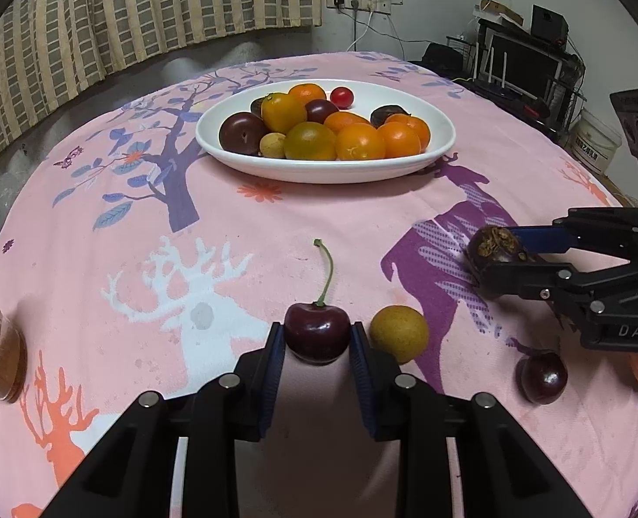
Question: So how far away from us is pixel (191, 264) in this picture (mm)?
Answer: 153 millimetres

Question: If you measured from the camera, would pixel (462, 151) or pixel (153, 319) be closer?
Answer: Pixel (153, 319)

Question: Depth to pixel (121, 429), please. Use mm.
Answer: 48 millimetres

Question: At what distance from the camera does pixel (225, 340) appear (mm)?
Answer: 124 millimetres

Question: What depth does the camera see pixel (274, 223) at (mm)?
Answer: 171 millimetres

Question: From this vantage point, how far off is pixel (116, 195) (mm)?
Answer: 204 millimetres

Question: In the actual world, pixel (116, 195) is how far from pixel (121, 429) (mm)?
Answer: 240 millimetres

